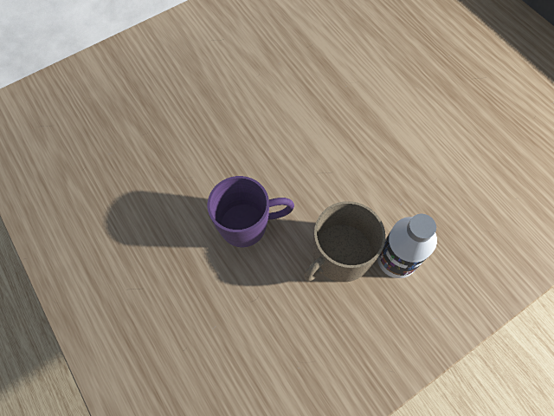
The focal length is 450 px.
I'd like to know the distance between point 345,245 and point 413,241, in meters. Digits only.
0.121

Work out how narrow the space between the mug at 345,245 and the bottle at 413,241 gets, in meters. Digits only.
0.005

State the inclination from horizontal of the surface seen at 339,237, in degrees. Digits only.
0

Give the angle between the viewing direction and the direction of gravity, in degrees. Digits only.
24

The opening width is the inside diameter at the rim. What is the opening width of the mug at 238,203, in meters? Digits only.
0.072

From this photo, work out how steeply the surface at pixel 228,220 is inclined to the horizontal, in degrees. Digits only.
0

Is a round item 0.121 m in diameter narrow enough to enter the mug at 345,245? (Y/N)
N

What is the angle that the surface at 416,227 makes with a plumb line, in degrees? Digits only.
89

